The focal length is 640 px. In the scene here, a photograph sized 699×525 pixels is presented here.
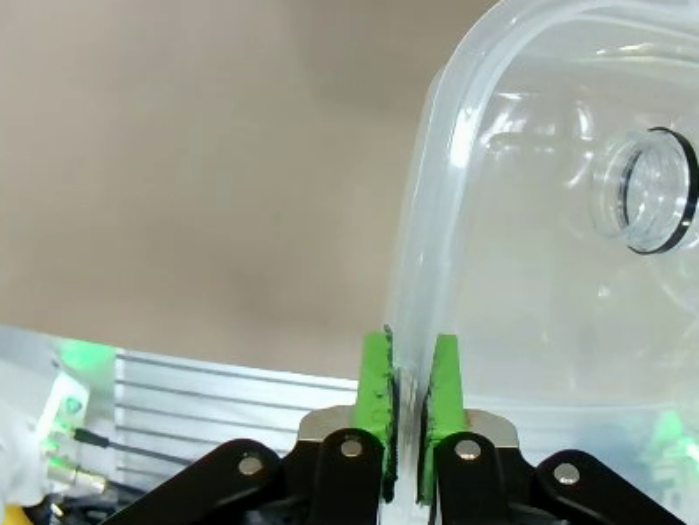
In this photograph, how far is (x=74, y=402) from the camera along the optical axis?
0.57m

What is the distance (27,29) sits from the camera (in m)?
0.32

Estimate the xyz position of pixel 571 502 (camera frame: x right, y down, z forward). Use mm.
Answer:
(37, 42, 100)

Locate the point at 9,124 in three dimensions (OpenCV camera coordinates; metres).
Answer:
(-0.204, -0.079, 0.339)

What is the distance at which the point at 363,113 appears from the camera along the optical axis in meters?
0.35

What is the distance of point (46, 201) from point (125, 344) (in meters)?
0.11

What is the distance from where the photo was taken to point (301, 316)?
1.343ft

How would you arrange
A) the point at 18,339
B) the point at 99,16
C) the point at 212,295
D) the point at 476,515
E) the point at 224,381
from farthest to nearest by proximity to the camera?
the point at 224,381 > the point at 18,339 > the point at 212,295 > the point at 99,16 > the point at 476,515

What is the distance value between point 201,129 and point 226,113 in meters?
0.02

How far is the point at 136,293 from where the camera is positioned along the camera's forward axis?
1.292 ft

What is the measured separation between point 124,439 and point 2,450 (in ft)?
0.55

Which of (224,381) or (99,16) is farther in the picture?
(224,381)

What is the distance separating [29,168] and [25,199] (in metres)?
0.02

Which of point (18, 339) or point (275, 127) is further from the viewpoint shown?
point (18, 339)

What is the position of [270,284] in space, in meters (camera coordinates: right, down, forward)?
(-0.050, 0.014, 0.397)

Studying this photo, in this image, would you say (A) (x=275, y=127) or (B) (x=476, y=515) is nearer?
(B) (x=476, y=515)

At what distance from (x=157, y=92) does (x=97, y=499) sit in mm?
492

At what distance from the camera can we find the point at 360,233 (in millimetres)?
387

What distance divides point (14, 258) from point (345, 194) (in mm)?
219

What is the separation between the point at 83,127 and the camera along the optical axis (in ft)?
1.13

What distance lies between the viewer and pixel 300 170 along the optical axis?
367mm

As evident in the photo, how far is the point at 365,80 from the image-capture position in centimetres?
34.7

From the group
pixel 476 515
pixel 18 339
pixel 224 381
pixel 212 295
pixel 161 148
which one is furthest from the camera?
pixel 224 381
